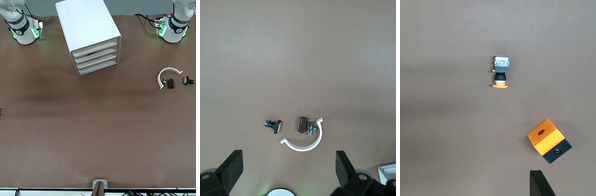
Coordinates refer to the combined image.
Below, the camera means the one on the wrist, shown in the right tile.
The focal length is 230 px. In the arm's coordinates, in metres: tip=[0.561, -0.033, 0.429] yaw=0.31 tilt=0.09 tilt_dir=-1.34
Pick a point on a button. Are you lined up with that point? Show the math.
Button: at (501, 72)
Going straight down, the gripper lands at: (473, 80)
Offset right in the image ≈ 0.071 m
Offset up in the image ≈ 0.021 m
Image right, in the arm's axes = (cos(yaw), sin(yaw)) = (cos(0.31), sin(0.31)) = (0.952, 0.305)
Image up, in the arm's axes = (-sin(yaw), cos(yaw)) = (-0.305, 0.952)
Move = offset right · image right + offset up · image up = 0.071 · (0.952, 0.305) + 0.021 · (-0.305, 0.952) = (0.061, 0.042) m
Goal = tip + move = (0.561, -0.033) + (0.061, 0.042) = (0.622, 0.009) m
Distance to move = √(0.061² + 0.042²) = 0.074 m
Lined up (within 0.02 m)? 0.074 ≥ 0.02, so no
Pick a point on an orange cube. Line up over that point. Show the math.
Orange cube: at (549, 140)
Going straight down, the gripper lands at: (473, 80)
Offset right in the image ≈ 0.182 m
Offset up in the image ≈ -0.137 m
Image right, in the arm's axes = (cos(yaw), sin(yaw)) = (cos(0.31), sin(0.31)) = (0.952, 0.305)
Image up, in the arm's axes = (-sin(yaw), cos(yaw)) = (-0.305, 0.952)
Move = offset right · image right + offset up · image up = 0.182 · (0.952, 0.305) + (-0.137) · (-0.305, 0.952) = (0.215, -0.075) m
Goal = tip + move = (0.561, -0.033) + (0.215, -0.075) = (0.776, -0.108) m
Distance to move = √(0.215² + (-0.075)²) = 0.228 m
Lined up already (within 0.02 m)? 0.228 ≥ 0.02, so no
